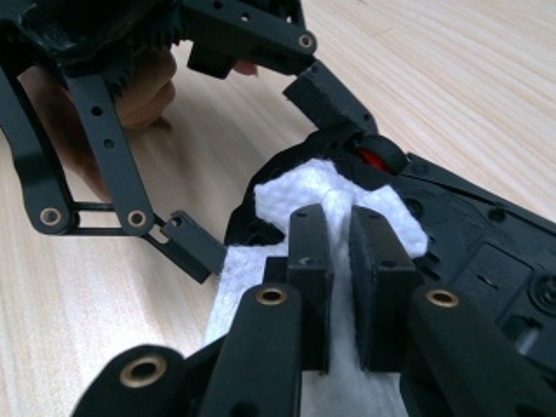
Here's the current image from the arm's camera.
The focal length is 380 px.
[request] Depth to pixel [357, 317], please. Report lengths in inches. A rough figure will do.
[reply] Its depth is about 3 inches.
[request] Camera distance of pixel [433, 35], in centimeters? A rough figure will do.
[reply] 24 centimeters.
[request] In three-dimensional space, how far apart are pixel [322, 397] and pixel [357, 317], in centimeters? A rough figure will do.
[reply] Roughly 2 centimeters in a straight line.
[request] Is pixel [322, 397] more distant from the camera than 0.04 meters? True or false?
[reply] true
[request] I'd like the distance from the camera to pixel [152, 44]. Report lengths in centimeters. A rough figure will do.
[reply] The camera is 13 centimeters from pixel [152, 44].
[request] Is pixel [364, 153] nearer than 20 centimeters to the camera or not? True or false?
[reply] true
